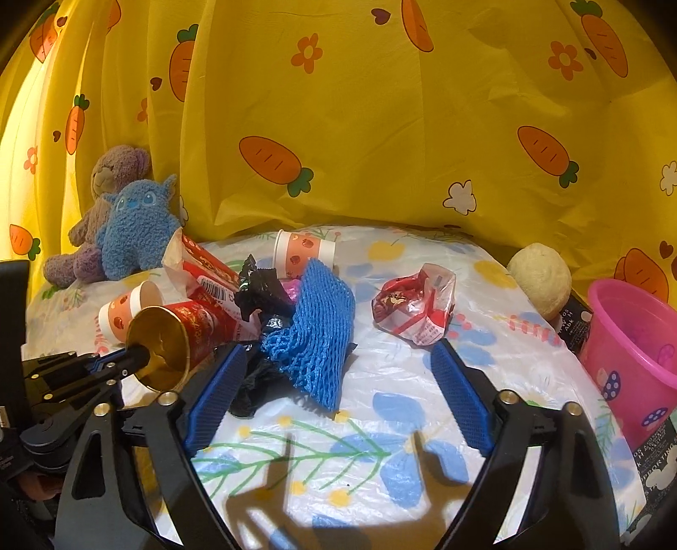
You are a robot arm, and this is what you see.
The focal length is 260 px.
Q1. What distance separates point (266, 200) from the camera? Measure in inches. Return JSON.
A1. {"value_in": 19.9}

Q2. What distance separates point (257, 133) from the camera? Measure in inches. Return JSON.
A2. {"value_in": 17.2}

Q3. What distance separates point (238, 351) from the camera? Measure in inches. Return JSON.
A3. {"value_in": 4.1}

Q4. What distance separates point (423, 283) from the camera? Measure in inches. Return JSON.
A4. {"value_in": 9.5}

